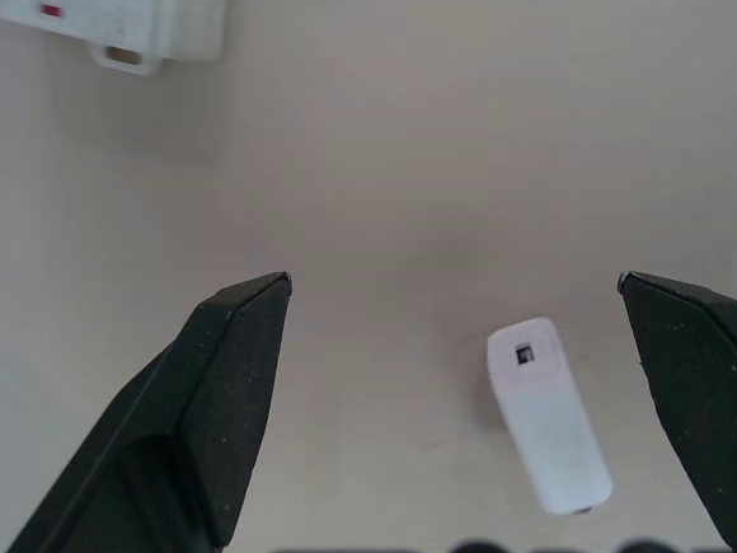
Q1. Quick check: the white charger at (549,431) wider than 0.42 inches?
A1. Yes

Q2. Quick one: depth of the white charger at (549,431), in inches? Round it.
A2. It's roughly 6 inches from the lens.

